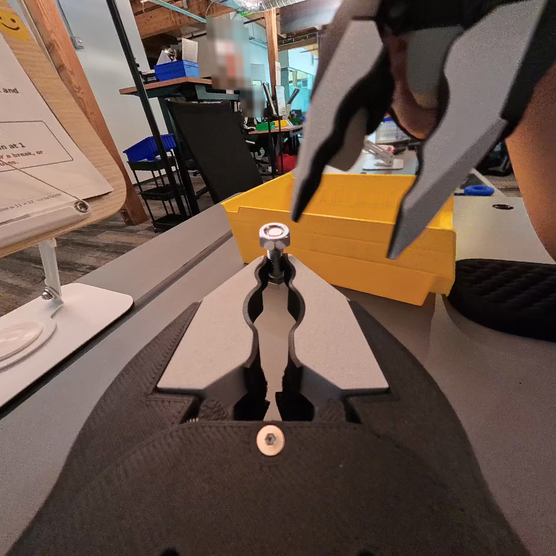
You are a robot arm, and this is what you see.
Looking at the yellow bin near <346, 240> and the hex nut near <274, 236>, the camera sits closer to the hex nut.
The distance from the hex nut near <274, 236> to the grey table near <481, 421> is 0.204 metres.
Between the steel bolt near <275, 264> and the surface at <116, 215>, the one closer to the camera is the steel bolt near <275, 264>.
The camera sees the grey table near <481, 421> at a depth of 0.172 metres.
Going straight from the yellow bin near <346, 240> to the steel bolt near <275, 264> covers 0.158 metres.
